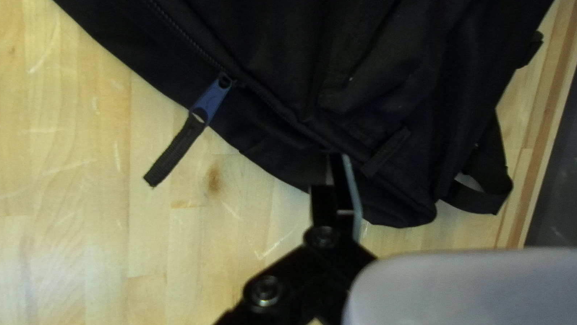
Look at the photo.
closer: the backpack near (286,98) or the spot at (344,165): The spot at (344,165)
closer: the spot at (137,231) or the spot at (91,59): The spot at (91,59)
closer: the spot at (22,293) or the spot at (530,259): The spot at (530,259)
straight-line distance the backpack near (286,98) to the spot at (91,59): 12.4 cm
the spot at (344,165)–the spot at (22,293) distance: 25.4 cm
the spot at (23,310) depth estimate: 26.7 cm
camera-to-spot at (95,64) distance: 24.7 cm
